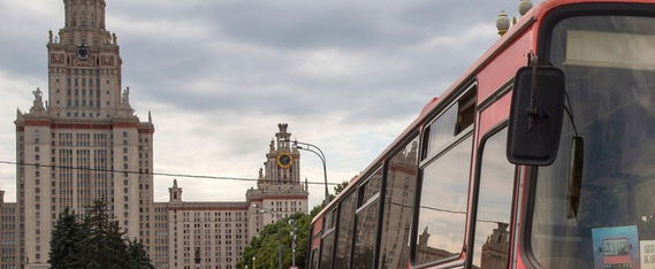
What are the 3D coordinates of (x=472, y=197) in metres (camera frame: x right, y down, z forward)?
(0.75, 0.33, 5.92)

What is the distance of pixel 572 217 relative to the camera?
4.98 meters

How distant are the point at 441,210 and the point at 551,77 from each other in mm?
2078

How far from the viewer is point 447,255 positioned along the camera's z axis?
20.7 ft

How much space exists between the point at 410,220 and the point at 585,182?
8.48 feet

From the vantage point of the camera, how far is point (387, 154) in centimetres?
901

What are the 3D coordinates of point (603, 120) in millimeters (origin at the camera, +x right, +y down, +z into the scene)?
(1239, -65, 5091)

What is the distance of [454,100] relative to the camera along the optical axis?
6.73 m

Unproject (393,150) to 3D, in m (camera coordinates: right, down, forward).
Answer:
(0.51, 0.12, 8.78)

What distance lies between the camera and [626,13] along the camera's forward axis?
17.1 ft

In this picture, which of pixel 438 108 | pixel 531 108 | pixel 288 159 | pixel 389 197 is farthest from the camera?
pixel 288 159

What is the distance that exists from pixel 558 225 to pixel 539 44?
84 cm

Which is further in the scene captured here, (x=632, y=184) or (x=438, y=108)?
(x=438, y=108)

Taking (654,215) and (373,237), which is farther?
(373,237)

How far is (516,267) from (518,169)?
456mm

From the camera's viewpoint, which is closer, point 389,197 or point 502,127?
point 502,127

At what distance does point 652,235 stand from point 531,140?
734 mm

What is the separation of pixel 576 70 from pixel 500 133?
0.53 m

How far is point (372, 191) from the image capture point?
9691 millimetres

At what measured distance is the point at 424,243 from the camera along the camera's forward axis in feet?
23.0

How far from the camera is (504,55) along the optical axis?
5666mm

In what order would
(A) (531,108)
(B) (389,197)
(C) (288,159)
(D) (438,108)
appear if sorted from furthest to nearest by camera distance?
(C) (288,159), (B) (389,197), (D) (438,108), (A) (531,108)

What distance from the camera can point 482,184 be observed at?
5.78m
